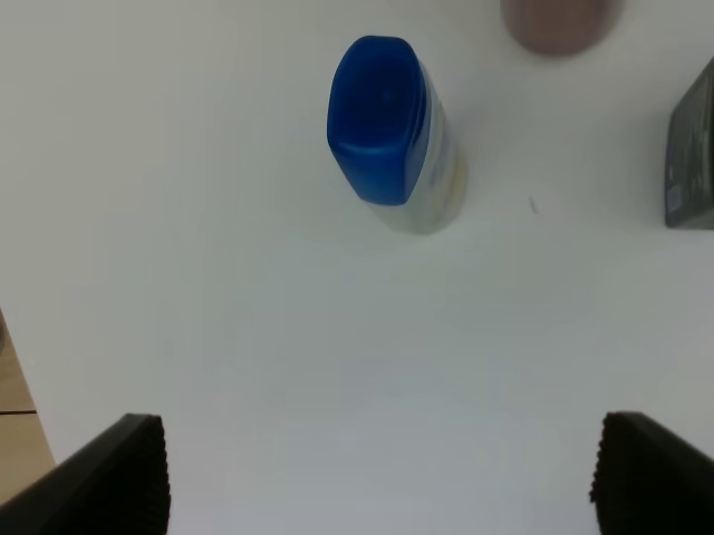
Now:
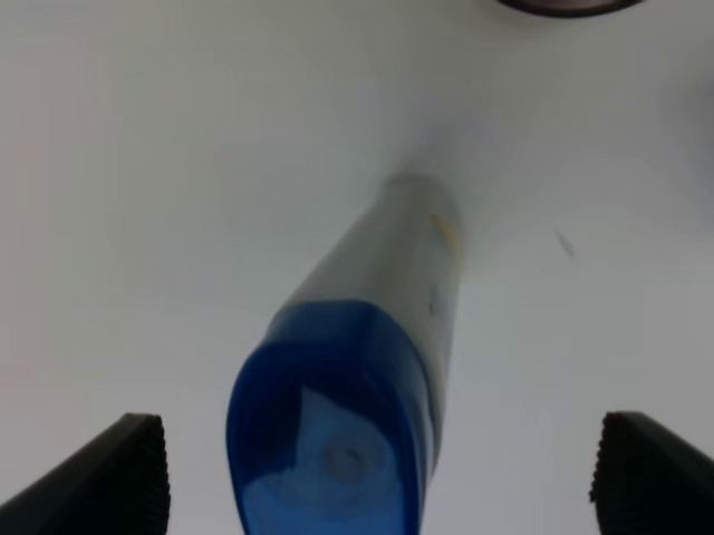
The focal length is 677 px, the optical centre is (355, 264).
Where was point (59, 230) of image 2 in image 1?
[195, 133]
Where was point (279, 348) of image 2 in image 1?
[370, 45]
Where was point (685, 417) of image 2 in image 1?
[590, 352]
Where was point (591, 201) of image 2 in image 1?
[553, 182]
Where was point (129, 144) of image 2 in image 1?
[262, 87]
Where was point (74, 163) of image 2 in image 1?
[222, 92]
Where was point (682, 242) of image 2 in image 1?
[607, 221]
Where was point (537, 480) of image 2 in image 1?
[475, 384]
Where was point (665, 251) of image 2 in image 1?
[595, 226]
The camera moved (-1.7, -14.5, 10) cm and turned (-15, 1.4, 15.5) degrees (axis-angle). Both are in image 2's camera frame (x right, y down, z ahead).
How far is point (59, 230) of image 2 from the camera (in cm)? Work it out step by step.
Match in image 1: (195, 133)
Lens distortion: small
Without the rotation = (195, 133) rotated by (15, -1.4, -15.5) degrees = (107, -8)
Parallax in y = -8 - 230 = -238 px
Pixels from centre = -8 - 264 = -272 px
Depth = (focal length × move down - pixels from centre × move ahead) / parallax = (677 × (-14.5) - (-272) × 10) / (-238) = (-9816.5 - (-2720)) / (-238) = -7096.5 / (-238) = 29.8 cm
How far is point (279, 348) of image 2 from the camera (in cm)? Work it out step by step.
Match in image 1: (370, 45)
Lens distortion: small
Without the rotation = (370, 45) rotated by (15, -1.4, -15.5) degrees = (261, -165)
Parallax in y = -165 - 348 = -513 px
Pixels from centre = -165 - 264 = -429 px
Depth = (focal length × move down - pixels from centre × move ahead) / parallax = (677 × (-14.5) - (-429) × 10) / (-513) = (-9816.5 - (-4290)) / (-513) = -5526.5 / (-513) = 10.8 cm
